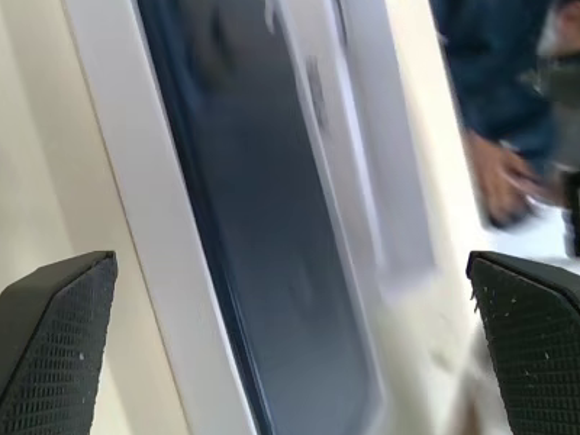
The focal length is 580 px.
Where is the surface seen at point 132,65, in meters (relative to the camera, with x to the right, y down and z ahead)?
(-0.036, -0.035, 0.129)

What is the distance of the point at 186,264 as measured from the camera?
0.137m

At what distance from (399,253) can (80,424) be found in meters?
0.255

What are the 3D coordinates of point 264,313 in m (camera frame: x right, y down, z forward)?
(-0.007, 0.026, 0.155)

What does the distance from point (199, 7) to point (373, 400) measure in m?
0.150

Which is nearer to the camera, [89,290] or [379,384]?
[89,290]

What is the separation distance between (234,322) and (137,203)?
0.126ft

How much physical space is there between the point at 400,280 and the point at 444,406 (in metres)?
0.096

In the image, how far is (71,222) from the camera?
12.2 cm

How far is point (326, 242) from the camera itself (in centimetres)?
20.5

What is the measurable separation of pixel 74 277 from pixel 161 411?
65 millimetres

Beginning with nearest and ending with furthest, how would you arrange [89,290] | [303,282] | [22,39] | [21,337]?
1. [21,337]
2. [89,290]
3. [22,39]
4. [303,282]

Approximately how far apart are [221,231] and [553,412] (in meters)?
0.087

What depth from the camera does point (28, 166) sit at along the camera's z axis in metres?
0.113

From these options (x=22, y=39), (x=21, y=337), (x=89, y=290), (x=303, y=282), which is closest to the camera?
(x=21, y=337)

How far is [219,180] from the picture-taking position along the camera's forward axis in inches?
5.82

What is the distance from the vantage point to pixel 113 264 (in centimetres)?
10.6

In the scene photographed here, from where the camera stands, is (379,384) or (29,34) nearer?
(29,34)

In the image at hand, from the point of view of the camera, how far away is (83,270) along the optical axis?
0.089m

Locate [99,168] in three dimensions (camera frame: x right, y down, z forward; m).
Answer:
(-0.045, -0.011, 0.131)

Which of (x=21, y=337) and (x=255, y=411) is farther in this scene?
(x=255, y=411)

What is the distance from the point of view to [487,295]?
0.100 m

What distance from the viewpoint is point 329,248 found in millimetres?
206
